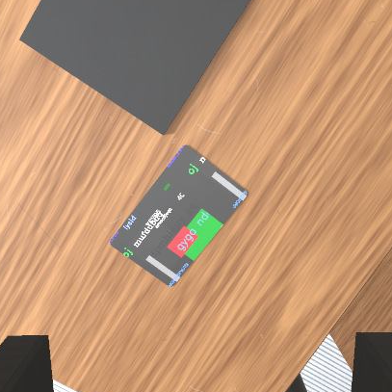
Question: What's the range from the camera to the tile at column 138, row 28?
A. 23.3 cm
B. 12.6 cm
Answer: A.

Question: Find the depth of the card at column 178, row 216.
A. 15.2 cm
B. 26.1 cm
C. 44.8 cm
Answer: B.

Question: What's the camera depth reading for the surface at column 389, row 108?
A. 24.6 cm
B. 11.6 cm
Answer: A.

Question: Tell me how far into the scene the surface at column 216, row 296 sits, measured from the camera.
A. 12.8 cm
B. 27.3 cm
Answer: B.

